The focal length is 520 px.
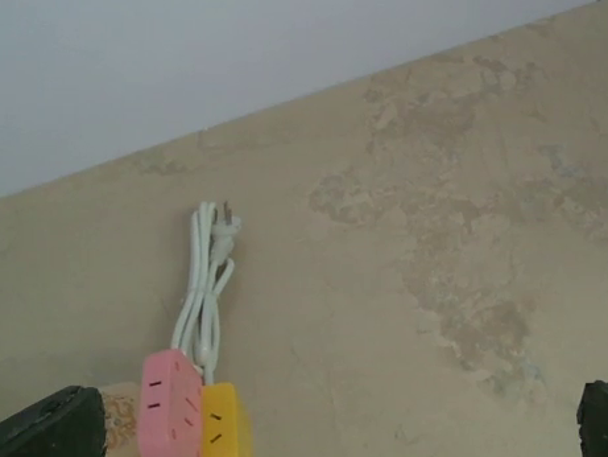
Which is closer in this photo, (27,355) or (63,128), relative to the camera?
(27,355)

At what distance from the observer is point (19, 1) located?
1.529 feet

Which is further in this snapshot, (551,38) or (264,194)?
(551,38)

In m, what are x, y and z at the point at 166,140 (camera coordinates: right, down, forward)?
(-0.166, -0.106, 0.636)

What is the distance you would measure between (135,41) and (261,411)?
38.3 cm

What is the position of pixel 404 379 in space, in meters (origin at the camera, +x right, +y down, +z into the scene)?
(0.084, 0.127, 0.427)

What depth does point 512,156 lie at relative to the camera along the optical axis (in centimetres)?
58.1

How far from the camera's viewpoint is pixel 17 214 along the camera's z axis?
0.58 meters

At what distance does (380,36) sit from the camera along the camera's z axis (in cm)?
66.0

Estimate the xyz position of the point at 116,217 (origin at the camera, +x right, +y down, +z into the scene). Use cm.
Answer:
(-20.0, -1.2, 56.5)

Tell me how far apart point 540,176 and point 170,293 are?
412 mm

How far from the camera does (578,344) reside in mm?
433

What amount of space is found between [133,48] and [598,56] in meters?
0.60

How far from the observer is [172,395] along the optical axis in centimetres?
28.5

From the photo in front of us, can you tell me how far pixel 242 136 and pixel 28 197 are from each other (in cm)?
24.9

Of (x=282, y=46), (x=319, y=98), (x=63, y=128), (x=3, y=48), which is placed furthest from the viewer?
(x=319, y=98)

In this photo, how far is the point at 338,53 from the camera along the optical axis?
651mm

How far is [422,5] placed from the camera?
65.4 centimetres

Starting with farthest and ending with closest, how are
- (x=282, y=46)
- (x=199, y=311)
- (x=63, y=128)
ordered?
(x=282, y=46) > (x=63, y=128) > (x=199, y=311)

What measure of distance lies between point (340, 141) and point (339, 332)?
9.84 inches

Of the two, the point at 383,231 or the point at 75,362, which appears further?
the point at 383,231

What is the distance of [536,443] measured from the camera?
0.39 metres

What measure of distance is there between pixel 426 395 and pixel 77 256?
36.7 centimetres
